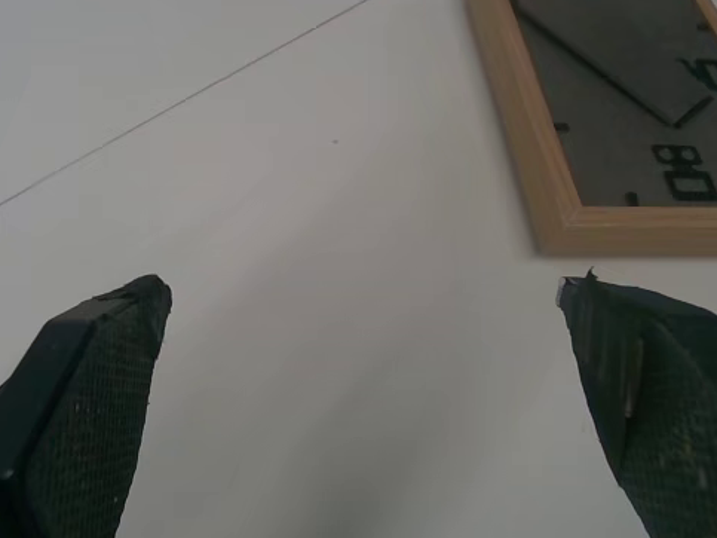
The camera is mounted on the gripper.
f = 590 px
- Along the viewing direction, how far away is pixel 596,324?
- roughly 9.1 centimeters
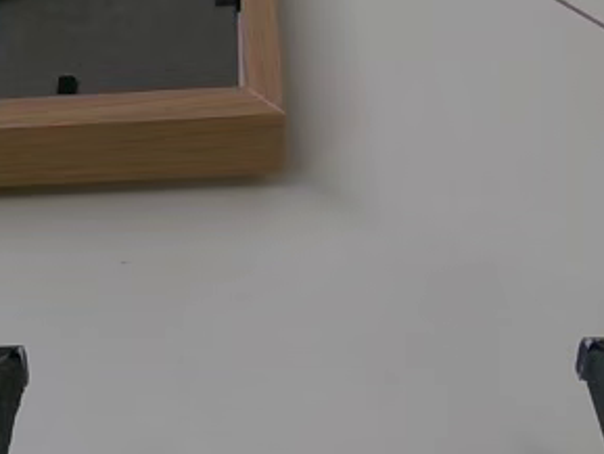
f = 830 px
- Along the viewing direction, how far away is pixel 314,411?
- roughly 17.3 centimeters
